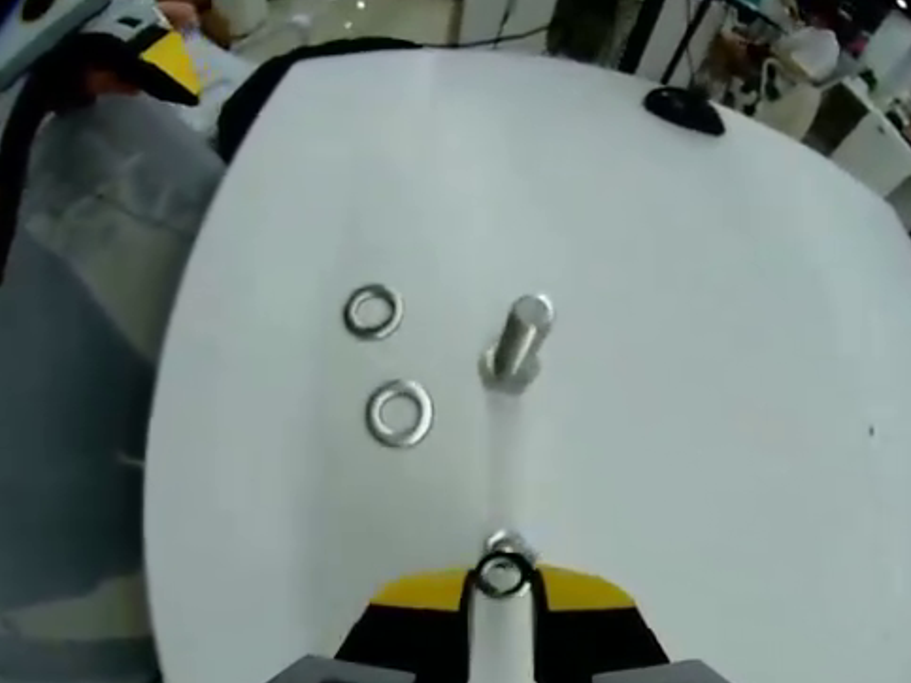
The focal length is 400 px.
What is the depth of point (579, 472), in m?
0.209
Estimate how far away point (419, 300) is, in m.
0.230
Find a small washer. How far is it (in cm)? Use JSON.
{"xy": [402, 438], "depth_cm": 20.4}
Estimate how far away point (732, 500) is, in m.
0.214
